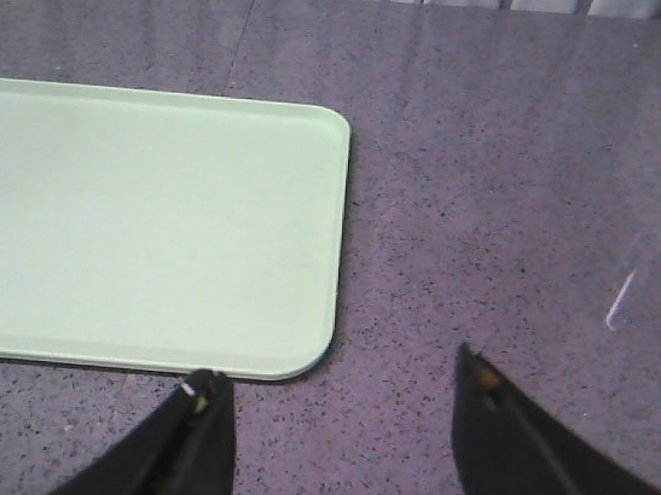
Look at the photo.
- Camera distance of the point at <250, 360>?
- 33.3 cm.
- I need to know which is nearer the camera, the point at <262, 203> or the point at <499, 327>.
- The point at <499, 327>.
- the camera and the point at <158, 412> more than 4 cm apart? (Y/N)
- Y.
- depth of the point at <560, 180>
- 46.5 cm.
